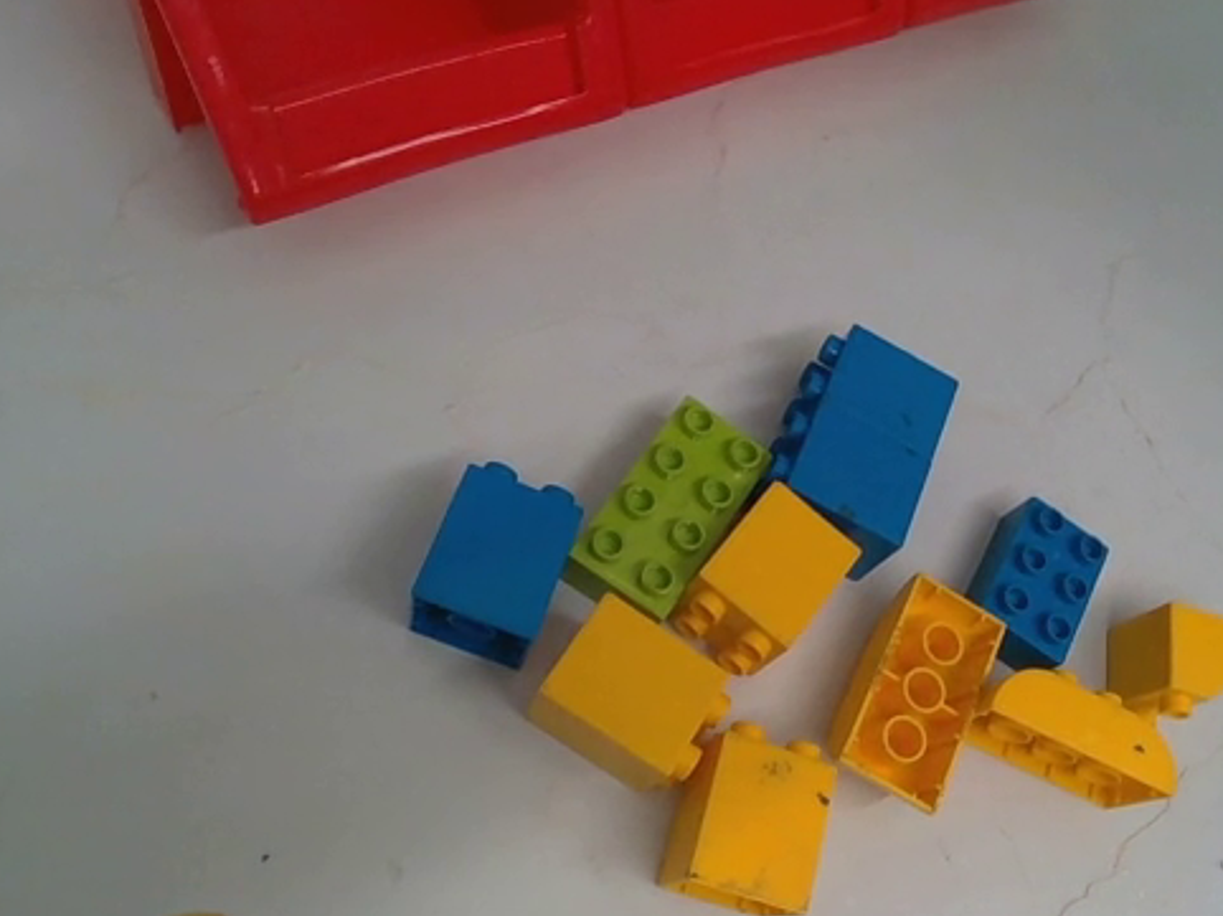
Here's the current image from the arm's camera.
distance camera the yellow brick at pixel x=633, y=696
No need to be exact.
247 millimeters
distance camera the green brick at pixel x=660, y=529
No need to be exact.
277 millimeters
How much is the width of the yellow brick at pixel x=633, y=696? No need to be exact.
38 millimeters
